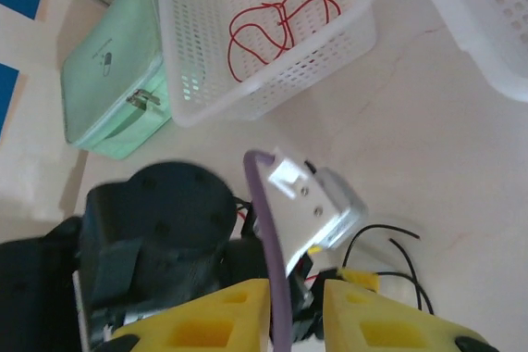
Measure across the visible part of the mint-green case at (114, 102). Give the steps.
Physical size ≈ 24.3 cm
Opposite edges: (105, 14), (121, 157)
Apparent size = √((121 - 105)² + (157 - 14)²) = 144 px
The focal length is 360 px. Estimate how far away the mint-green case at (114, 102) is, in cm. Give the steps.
Distance = focal length · physical size / apparent size = 360 · 24.3 / 144 = 60.8 cm
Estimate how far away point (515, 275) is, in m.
0.285
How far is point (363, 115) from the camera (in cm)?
39.6
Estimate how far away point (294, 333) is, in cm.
25.4
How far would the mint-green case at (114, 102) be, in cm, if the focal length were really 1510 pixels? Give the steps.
Distance = focal length · physical size / apparent size = 1510 · 24.3 / 144 = 254.8 cm
